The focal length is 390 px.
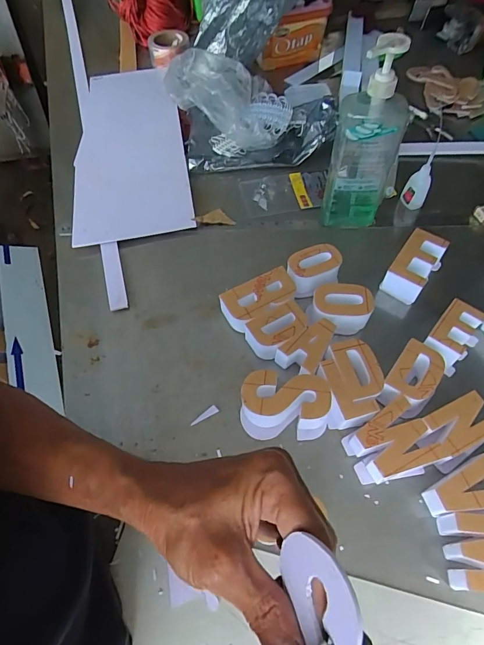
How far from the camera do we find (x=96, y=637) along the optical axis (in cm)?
30.0

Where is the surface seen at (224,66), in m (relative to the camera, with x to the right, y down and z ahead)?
(-0.036, -0.535, 0.812)

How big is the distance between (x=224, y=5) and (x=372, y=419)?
0.897m

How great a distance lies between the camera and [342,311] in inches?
21.99

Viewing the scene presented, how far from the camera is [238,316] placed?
0.556 meters

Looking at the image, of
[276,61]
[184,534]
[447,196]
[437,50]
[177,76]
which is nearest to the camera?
[184,534]

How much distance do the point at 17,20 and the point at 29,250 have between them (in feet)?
3.063

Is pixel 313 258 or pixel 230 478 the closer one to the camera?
pixel 230 478

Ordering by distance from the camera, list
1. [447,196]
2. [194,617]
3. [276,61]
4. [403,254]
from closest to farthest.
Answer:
[194,617], [403,254], [447,196], [276,61]

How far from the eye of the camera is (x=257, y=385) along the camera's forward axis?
50.0 cm

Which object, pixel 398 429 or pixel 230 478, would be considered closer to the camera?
pixel 230 478

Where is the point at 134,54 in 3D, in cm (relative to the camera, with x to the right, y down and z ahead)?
(-29.4, -73.3, 106.5)

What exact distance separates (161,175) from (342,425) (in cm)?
60.8

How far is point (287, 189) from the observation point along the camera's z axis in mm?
743

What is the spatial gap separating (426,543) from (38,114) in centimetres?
209.7

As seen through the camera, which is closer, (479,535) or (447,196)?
(479,535)

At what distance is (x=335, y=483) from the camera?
0.481 m

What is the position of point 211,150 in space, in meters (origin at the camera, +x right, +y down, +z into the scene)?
(-0.064, -0.360, 0.813)

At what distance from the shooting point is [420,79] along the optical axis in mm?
938

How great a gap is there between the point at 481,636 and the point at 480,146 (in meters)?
0.816

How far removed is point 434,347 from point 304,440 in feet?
0.724

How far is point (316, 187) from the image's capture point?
76.3 cm

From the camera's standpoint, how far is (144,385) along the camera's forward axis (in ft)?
1.834
